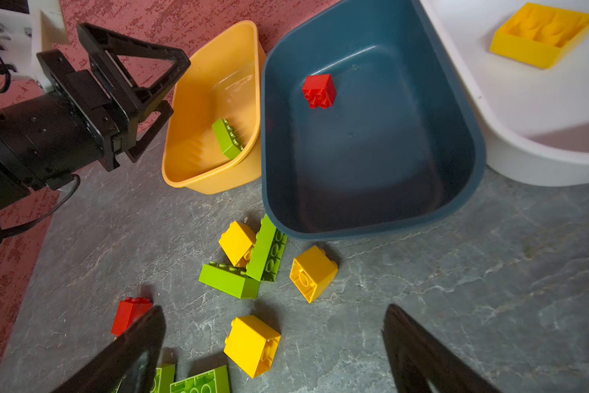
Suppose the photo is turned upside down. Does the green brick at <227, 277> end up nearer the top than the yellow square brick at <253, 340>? no
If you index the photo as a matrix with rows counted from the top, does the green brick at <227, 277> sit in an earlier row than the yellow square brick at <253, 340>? yes
